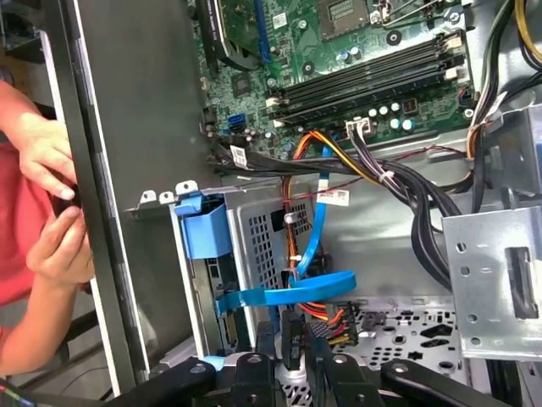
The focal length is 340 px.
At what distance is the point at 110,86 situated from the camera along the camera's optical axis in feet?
0.790

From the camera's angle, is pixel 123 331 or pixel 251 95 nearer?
pixel 123 331

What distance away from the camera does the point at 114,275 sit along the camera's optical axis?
8.92 inches

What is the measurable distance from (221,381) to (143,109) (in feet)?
0.764

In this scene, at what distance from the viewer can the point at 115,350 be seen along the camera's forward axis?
23.3 centimetres

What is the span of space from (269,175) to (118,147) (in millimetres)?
115

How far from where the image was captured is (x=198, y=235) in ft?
0.676

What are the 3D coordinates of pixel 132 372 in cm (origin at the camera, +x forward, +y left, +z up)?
(22.8, 9.3, -11.3)

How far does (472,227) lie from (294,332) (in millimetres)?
89

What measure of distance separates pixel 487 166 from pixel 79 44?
278 millimetres

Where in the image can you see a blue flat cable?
(292,292)

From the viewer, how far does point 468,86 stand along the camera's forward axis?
0.822ft

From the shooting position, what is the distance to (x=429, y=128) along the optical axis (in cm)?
26.7

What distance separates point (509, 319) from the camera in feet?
0.437

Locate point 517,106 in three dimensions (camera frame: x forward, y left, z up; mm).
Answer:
(249, -186, 75)

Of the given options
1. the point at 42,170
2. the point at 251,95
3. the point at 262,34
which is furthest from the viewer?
the point at 42,170

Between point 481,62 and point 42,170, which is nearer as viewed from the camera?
point 481,62

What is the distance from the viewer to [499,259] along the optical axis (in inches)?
5.20
